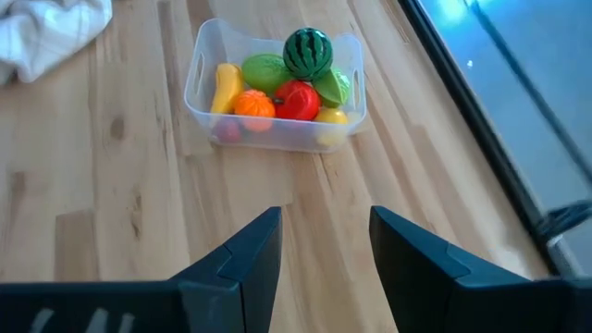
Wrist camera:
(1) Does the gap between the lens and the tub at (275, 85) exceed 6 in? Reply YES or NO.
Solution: YES
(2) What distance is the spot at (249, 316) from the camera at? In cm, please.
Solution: Roughly 6.5 cm
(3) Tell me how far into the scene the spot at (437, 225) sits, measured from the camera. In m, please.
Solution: Roughly 0.374 m
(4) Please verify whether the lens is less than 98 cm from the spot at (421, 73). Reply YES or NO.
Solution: YES
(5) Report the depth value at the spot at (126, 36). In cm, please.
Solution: Roughly 44.2 cm
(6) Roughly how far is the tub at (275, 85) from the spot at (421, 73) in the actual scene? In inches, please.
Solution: Roughly 9.9 in
